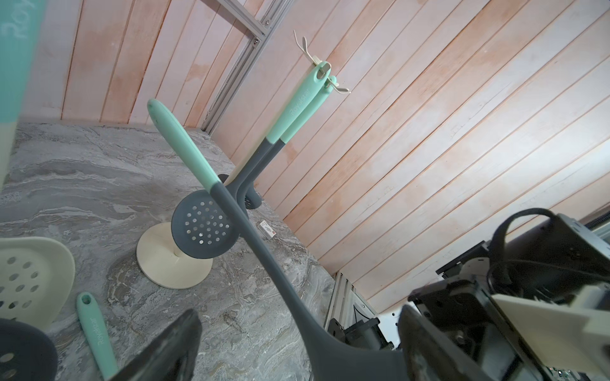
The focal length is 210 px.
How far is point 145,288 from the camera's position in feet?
1.137

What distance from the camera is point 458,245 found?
0.670 m

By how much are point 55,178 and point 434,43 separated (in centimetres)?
89.7

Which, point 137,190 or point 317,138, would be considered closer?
point 137,190

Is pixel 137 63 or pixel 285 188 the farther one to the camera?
pixel 285 188

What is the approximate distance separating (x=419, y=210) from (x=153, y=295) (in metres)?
0.716

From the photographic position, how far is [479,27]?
0.557 metres

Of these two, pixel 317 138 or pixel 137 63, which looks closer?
pixel 137 63

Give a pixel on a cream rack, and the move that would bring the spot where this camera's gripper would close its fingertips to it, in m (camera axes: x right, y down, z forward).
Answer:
(175, 264), offset (-0.233, 0.071, 0.306)

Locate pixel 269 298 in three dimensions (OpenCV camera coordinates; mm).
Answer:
(-70, 229, 504)

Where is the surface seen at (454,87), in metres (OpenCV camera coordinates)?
(0.435, -0.281, 0.597)

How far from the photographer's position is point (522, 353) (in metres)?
0.148

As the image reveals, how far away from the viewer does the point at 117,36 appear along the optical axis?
42.4cm

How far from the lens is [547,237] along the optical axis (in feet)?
0.651

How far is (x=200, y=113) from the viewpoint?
29.92 inches

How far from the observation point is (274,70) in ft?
2.385

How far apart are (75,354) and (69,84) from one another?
1.490 ft

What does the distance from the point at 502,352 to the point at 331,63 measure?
0.724 metres
